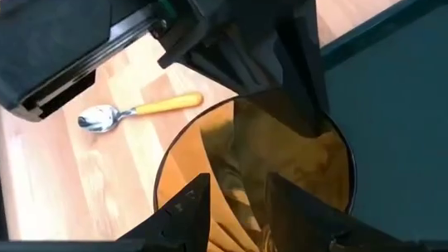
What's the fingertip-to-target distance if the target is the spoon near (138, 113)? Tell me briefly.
Distance from the fingertips to the spoon near (138, 113): 12.0 inches.
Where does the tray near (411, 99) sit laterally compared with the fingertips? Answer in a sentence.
Seen from the wrist camera, the tray near (411, 99) is offset from the fingertips by 7.6 inches right.
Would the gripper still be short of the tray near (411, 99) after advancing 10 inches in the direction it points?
no
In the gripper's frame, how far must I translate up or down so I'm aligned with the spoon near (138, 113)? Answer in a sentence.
The gripper's vertical error to the spoon near (138, 113), expressed in its own frame, is 1.4 inches down.
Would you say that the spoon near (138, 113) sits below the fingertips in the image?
No.
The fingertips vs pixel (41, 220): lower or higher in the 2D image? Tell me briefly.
The fingertips are higher in the 2D image.
